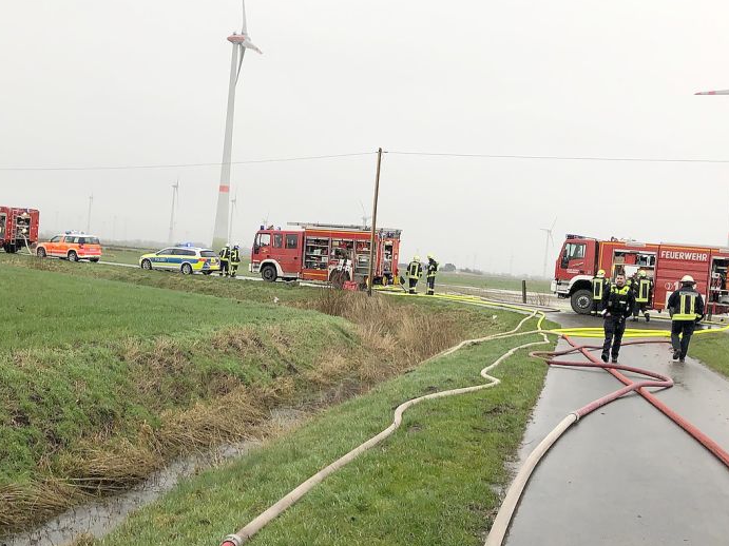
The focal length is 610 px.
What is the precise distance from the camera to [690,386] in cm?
1152

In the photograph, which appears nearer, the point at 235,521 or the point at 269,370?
the point at 235,521

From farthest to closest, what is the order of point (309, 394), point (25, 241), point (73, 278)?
point (25, 241) > point (73, 278) > point (309, 394)

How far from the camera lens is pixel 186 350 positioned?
12.0 metres

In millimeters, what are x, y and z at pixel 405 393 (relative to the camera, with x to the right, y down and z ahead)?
(661, 1990, 10162)

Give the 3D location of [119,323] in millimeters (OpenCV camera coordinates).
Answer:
(-5294, 1089, 12769)

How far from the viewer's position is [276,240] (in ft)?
105

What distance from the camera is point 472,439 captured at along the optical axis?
7.24m

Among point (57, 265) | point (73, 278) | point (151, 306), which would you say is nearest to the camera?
point (151, 306)

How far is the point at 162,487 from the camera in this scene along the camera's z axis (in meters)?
7.84

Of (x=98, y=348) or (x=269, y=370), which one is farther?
(x=269, y=370)

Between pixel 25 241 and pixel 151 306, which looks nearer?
pixel 151 306

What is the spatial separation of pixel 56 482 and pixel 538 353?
34.7ft

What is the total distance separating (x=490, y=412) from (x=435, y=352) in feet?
34.2

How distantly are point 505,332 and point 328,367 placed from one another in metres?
6.71

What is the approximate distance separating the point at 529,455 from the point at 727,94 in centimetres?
5298

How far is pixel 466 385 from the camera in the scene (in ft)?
34.0

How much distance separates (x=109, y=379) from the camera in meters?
9.59

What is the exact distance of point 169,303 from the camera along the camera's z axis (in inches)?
688

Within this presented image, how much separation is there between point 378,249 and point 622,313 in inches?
692

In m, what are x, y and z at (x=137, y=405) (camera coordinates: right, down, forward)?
(-3.72, 2.18, 9.72)

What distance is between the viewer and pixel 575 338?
18016 mm

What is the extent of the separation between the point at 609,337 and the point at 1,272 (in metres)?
18.1
